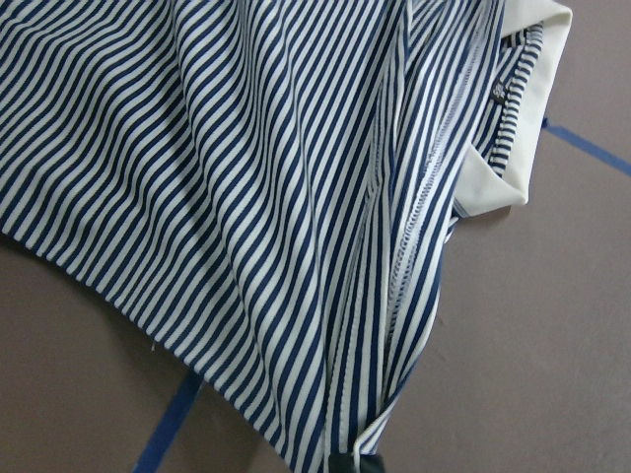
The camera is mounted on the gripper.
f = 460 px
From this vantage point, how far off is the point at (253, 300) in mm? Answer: 201
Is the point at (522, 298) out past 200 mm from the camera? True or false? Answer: True
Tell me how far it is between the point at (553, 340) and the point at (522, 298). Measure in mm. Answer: 30
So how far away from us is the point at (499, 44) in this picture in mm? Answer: 308
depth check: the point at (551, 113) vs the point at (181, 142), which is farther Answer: point at (551, 113)
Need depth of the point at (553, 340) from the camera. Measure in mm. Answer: 270
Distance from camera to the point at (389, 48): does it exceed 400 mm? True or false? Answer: False
